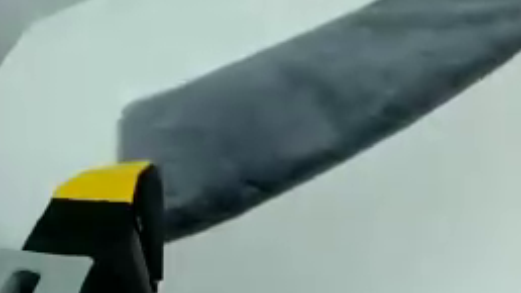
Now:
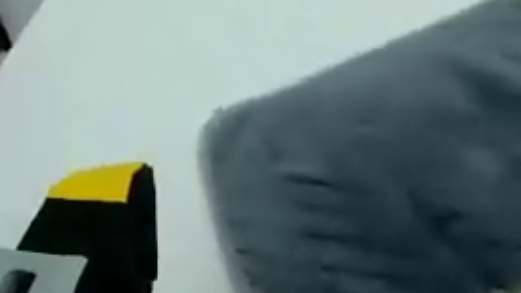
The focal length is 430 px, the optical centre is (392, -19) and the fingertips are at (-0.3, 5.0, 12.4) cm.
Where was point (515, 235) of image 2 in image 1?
[290, 176]
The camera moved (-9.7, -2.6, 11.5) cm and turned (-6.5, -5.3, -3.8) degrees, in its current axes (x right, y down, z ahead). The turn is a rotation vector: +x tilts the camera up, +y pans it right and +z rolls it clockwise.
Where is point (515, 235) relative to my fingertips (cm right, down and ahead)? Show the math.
In image 1: (290, 176)
Lens distortion: too large to triangulate
Depth by eye ≈ 14.5 cm
Right of the camera ≈ 4.9 cm
Down from the camera ≈ 10.1 cm
Offset = (right, down, depth) − fingertips = (4.9, 10.1, 14.5) − (-0.3, 5.0, 12.4) = (5.2, 5.1, 2.1) cm
Between the fingers? no
